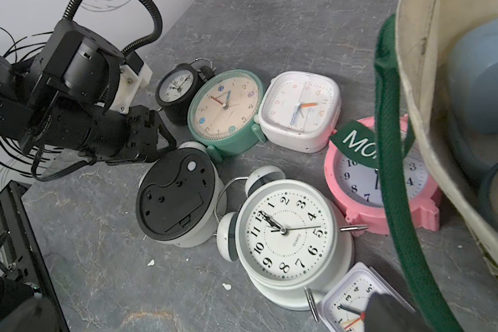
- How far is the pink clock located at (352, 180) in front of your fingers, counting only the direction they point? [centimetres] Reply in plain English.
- The approach-axis offset between the TCP and the pink clock located at (352, 180) is 22.4 cm.
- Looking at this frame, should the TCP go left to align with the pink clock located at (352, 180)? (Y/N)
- N
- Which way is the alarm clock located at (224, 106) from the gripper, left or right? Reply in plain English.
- To line up with the alarm clock located at (224, 106), the gripper must shift right.
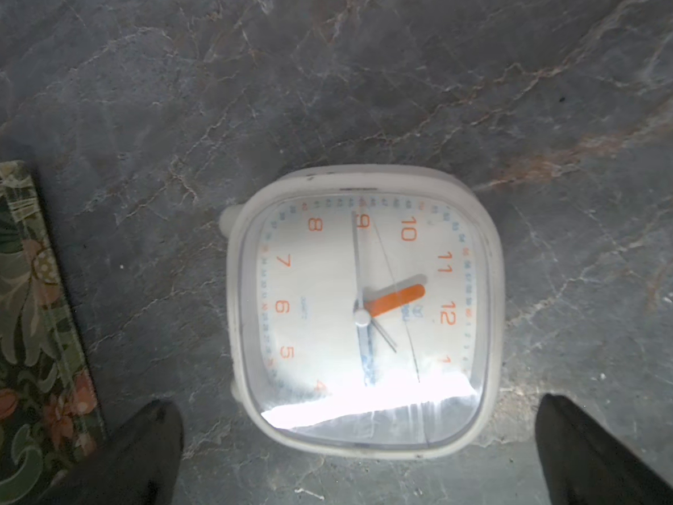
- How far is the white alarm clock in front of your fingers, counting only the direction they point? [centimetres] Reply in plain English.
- The approach-axis offset between the TCP and the white alarm clock is 4.7 cm.
